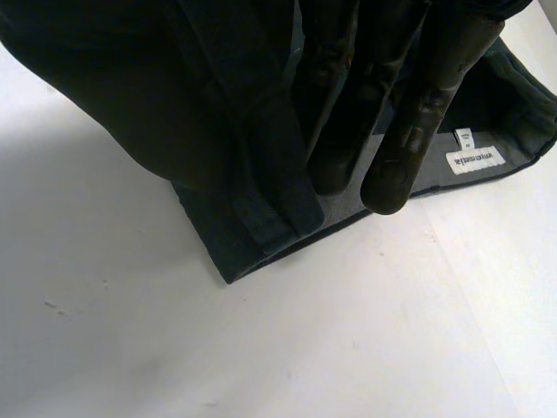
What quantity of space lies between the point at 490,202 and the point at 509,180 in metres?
0.051

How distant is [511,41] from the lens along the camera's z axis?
499mm

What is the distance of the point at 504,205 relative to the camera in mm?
422

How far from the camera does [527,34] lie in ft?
1.714

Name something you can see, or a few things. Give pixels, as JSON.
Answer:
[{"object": "white label", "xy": [475, 159]}]

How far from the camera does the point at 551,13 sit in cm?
57.3

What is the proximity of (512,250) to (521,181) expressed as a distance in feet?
0.321

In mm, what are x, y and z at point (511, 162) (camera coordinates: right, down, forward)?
(275, -55, 420)

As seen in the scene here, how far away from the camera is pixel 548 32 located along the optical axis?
1.841 ft

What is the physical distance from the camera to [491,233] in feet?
1.316

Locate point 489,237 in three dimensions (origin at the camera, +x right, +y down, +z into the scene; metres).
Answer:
(0.234, 0.031, 0.399)

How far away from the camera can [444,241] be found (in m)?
0.373

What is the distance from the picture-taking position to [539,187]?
452mm
